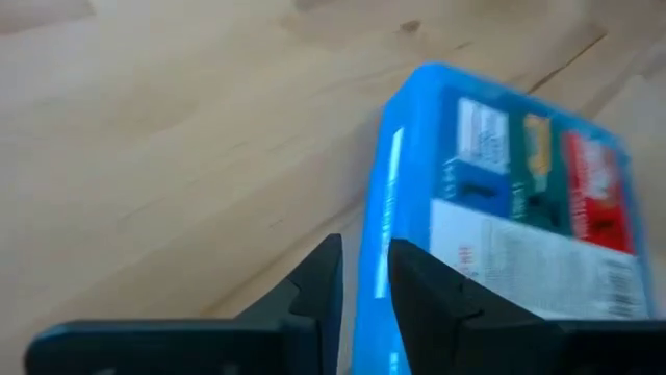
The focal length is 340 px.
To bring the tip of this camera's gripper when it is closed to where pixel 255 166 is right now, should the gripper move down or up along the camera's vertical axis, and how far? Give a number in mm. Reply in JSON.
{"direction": "up", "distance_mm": 31}

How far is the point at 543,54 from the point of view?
261 millimetres

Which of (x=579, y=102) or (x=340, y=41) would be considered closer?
(x=340, y=41)

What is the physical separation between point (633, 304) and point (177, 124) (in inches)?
8.74

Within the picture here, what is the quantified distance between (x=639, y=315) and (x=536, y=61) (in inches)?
7.39

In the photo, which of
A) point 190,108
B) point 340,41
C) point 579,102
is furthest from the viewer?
point 579,102

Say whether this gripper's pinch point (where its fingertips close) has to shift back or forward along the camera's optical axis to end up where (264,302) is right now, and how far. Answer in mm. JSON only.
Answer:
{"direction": "back", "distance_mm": 45}

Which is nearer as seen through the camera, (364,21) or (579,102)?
(364,21)

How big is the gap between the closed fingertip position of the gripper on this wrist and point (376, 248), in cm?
3.3

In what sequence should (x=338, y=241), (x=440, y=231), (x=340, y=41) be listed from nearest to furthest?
(x=338, y=241) → (x=440, y=231) → (x=340, y=41)

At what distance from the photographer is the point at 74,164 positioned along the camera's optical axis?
0.135 meters

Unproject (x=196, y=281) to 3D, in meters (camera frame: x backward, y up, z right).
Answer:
(-0.136, -0.037, -0.057)

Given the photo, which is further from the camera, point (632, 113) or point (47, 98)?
point (632, 113)

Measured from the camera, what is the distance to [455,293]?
0.223 feet

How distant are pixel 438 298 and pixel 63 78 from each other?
172 mm

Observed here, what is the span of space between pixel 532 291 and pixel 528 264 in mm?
11

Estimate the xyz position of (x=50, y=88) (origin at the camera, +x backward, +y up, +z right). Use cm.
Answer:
(-14.0, 4.3, -12.0)

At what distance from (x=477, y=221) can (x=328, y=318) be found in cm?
9.5

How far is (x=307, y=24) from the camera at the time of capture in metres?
0.195

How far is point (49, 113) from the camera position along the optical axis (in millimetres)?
138

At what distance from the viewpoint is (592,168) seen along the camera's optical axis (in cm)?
17.0

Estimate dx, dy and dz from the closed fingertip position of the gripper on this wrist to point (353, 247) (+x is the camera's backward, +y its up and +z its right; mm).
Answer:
(-53, -8, -2)

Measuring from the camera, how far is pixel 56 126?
0.137 meters

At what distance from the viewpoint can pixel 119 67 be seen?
152mm

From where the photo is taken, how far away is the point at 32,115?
13.5 cm

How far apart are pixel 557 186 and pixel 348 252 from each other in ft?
0.339

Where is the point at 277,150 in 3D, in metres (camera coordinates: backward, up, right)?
(-0.165, 0.020, -0.029)
